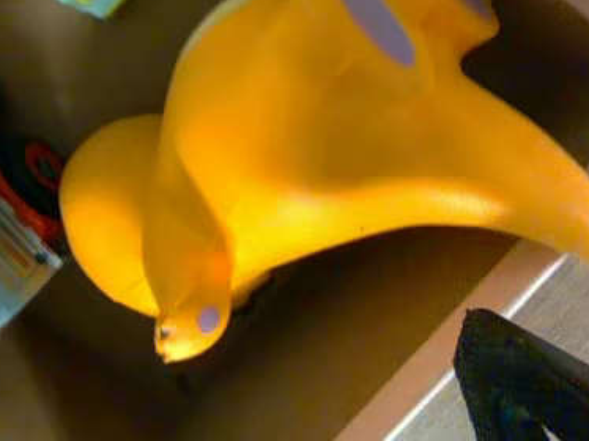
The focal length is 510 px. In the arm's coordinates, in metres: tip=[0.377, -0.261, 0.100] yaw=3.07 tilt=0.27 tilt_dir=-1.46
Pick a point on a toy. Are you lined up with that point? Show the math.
Toy: pixel (329, 140)
Going straight down, the gripper lands at: (226, 317)
Gap right in the image ~ 0.018 m
Gap up in the image ~ 0.036 m
Image right, in the arm's axes = (cos(yaw), sin(yaw)) = (cos(3.07), sin(3.07)) = (-0.997, 0.072)
Image up, in the arm's axes = (-sin(yaw), cos(yaw)) = (-0.072, -0.997)
Move = gap right * image right + gap up * image up = 0.018 * (-0.997, 0.072) + 0.036 * (-0.072, -0.997) = (-0.021, -0.035) m
Goal = tip + move = (0.377, -0.261) + (-0.021, -0.035) = (0.356, -0.296) m
Length of the move = sqrt((-0.021)**2 + (-0.035)**2) = 0.041 m
Lined up (within 0.02 m)? 0.041 >= 0.02, so no
